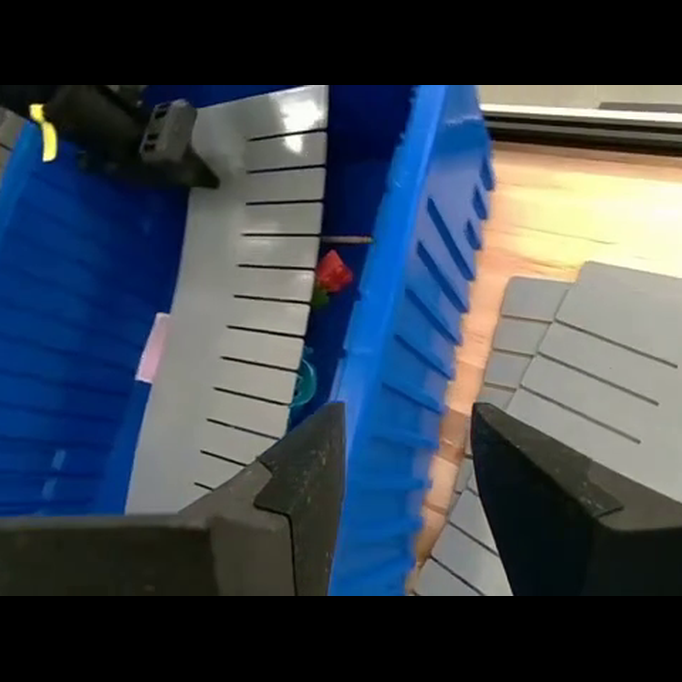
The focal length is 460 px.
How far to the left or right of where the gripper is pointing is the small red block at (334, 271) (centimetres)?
4.2 centimetres to the left, more or less.
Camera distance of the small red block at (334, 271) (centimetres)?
Approximately 43.0 centimetres.
